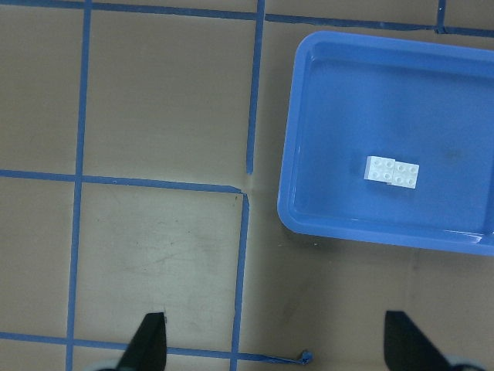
> How far do I shift left or right to line up with the blue tray at x=412, y=102? Answer in inches. Roughly is fine. Reply in plain English.
Measured left/right from the fingertips, the blue tray at x=412, y=102 sits 8 in to the right.
> What is the remaining forward travel for the fingers to reach the blue tray at x=412, y=102? Answer in inches. Roughly is fine. Reply in plain English.
Along where the gripper points, the separation between its tips and the blue tray at x=412, y=102 is 14 in.
